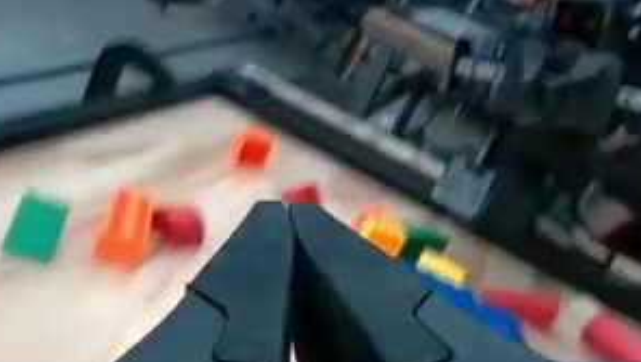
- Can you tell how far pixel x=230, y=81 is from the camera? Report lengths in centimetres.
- Approx. 86 centimetres
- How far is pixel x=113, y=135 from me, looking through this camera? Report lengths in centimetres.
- Approx. 62 centimetres
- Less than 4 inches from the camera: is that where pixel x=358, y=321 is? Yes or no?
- Yes
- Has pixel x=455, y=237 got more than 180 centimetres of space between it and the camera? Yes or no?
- No
